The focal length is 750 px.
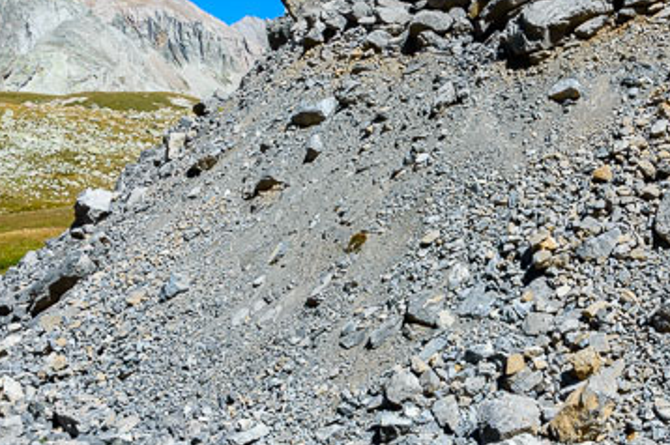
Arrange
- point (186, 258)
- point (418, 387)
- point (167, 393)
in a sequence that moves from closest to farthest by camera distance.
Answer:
point (418, 387), point (167, 393), point (186, 258)

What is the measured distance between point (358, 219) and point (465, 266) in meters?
5.04

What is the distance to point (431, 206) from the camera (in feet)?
72.0

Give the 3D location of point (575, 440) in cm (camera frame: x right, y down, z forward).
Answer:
(487, 440, 1475)

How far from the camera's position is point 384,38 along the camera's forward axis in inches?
1171

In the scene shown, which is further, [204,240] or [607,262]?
[204,240]

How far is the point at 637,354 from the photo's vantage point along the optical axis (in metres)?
15.7

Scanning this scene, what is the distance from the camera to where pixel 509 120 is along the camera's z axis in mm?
23067

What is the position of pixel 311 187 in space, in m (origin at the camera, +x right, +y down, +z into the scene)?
(-0.77, -1.22, 26.46)

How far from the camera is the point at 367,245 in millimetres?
22557

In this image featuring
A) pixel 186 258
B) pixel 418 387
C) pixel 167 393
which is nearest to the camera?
pixel 418 387

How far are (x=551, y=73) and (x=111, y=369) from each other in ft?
53.9

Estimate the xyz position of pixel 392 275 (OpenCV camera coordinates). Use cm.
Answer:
(164, 150, 2093)

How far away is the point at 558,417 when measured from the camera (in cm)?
1503

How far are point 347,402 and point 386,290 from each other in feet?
12.6

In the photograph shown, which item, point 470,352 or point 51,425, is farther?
point 51,425

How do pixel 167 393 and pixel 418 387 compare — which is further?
pixel 167 393

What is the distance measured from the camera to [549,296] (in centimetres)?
1755

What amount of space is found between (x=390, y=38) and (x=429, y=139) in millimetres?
7290

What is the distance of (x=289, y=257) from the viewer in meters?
24.3

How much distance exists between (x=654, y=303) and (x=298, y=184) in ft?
46.2

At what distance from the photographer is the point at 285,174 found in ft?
91.8

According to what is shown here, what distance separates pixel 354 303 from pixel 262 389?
342cm
